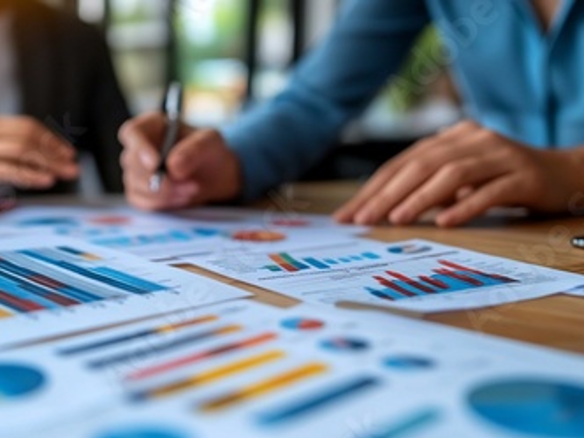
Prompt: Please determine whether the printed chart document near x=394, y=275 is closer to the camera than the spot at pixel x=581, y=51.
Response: Yes

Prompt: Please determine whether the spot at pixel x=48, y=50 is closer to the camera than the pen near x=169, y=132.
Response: No

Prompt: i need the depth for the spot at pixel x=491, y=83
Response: 125.0 centimeters

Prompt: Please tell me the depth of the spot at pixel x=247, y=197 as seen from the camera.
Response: 117.7 centimeters

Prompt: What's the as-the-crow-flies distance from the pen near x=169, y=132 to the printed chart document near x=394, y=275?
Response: 35.6 centimeters

